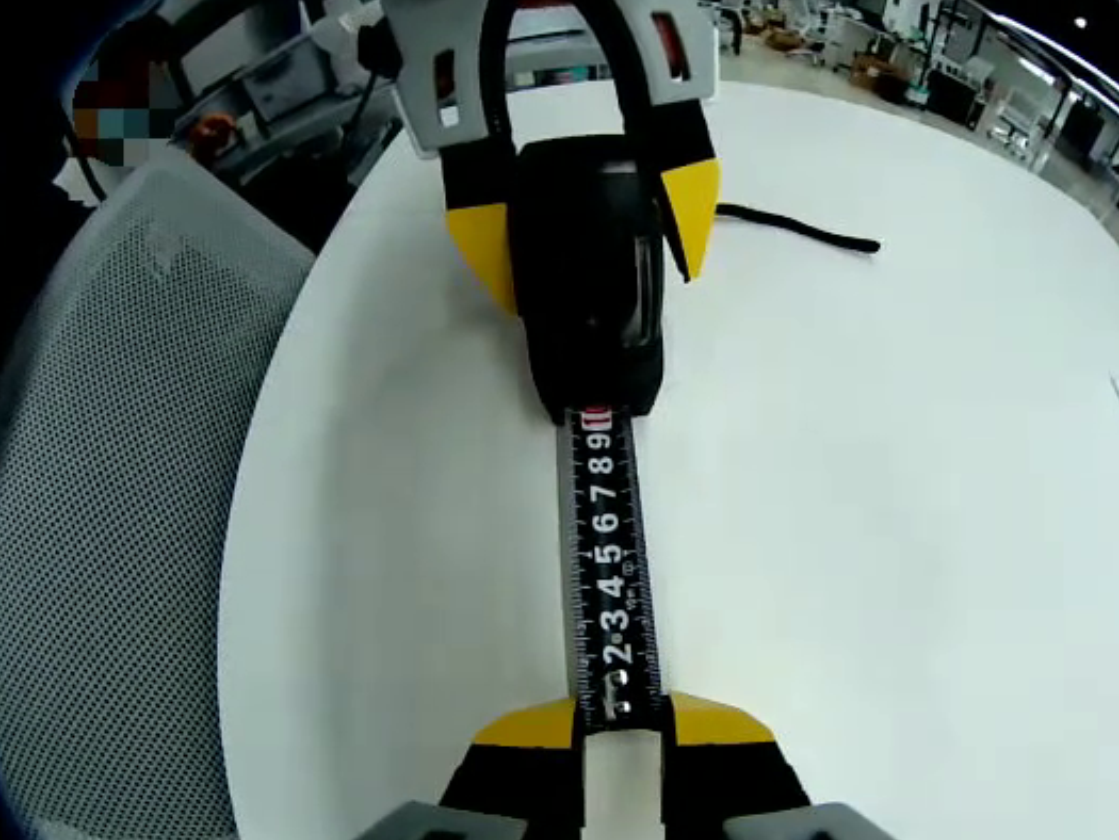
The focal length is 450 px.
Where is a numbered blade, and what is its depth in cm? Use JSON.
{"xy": [608, 563], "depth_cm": 13.1}
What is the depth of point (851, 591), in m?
0.137
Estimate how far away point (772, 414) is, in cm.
16.4
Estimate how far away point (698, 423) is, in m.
0.162
